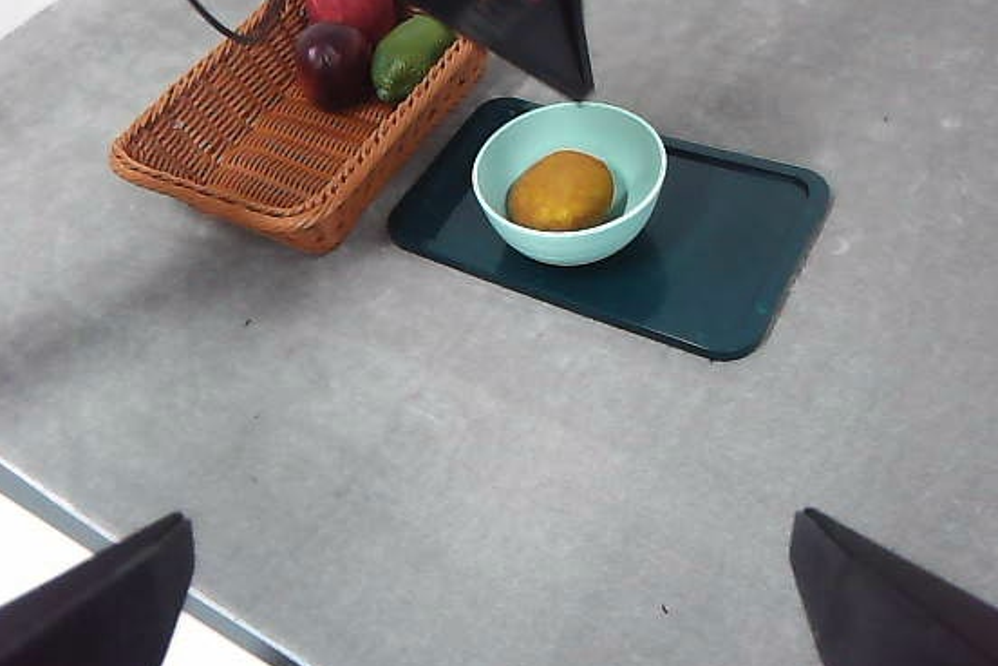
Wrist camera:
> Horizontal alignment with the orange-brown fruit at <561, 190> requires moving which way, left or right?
right
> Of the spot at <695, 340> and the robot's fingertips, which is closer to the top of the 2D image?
the spot at <695, 340>
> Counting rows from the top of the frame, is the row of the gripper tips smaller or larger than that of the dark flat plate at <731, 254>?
larger
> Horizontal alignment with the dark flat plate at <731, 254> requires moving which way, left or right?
right
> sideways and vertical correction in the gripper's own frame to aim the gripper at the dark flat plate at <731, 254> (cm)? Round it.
right 15, down 6
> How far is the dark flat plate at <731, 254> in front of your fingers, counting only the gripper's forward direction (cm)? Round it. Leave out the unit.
40
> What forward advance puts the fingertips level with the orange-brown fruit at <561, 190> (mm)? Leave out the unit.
407
